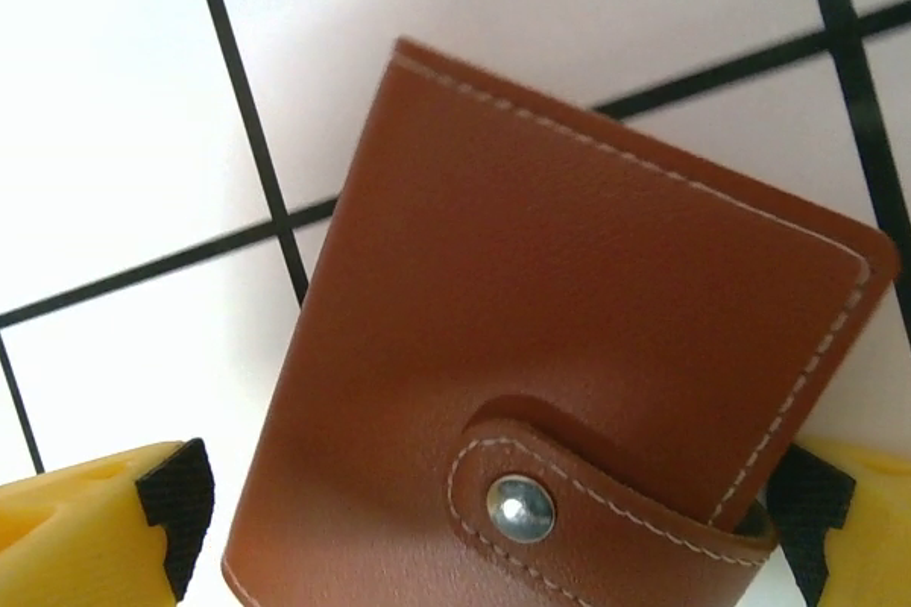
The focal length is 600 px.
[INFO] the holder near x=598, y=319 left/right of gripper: Right.
